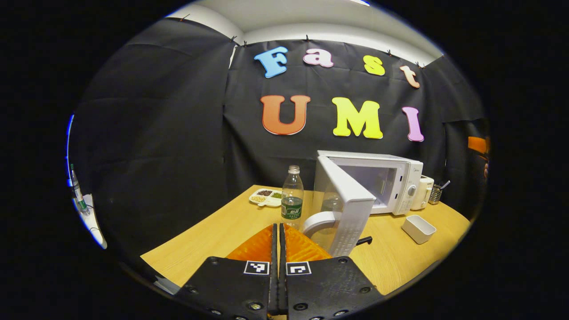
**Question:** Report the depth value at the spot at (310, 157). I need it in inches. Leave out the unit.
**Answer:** 31.5

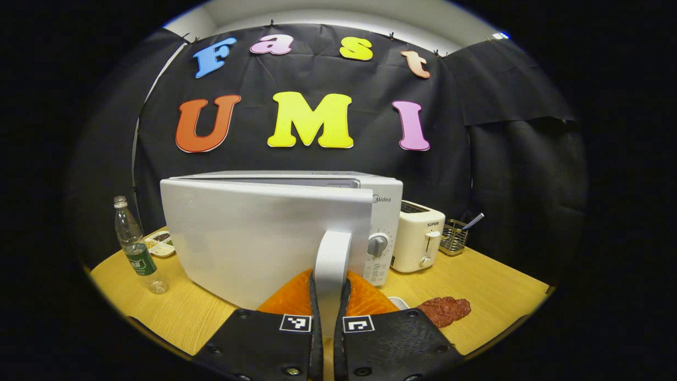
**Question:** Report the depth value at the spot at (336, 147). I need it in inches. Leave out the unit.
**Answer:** 27.0

